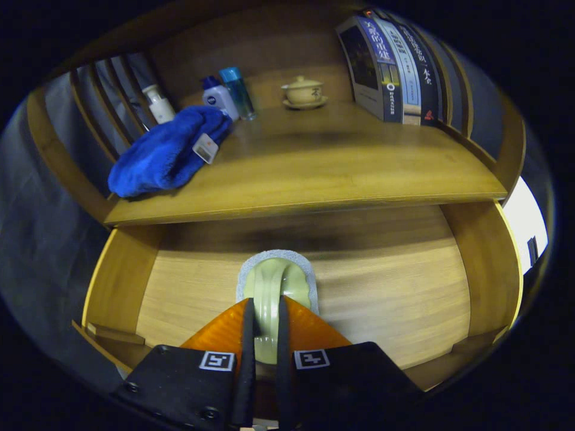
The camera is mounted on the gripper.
Pixel (399,185) sits 15.2 centimetres from the camera.
The range from the camera to pixel (427,163) is 16.8 centimetres.
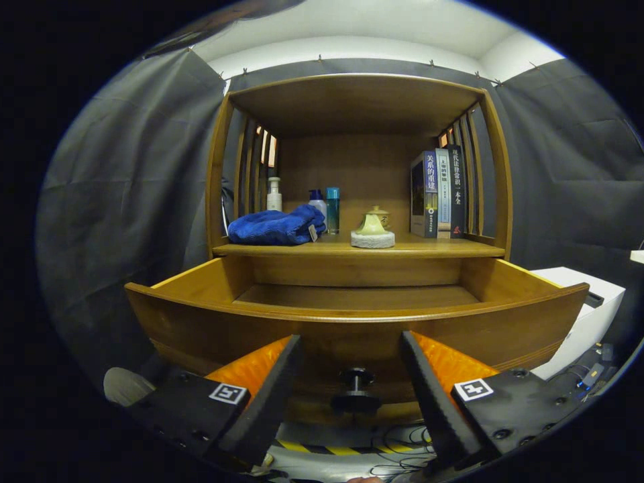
Pixel (285,319) sits 15.2 centimetres from the camera.
The range from the camera to the tabletop at (427,247) is 36.8 centimetres.
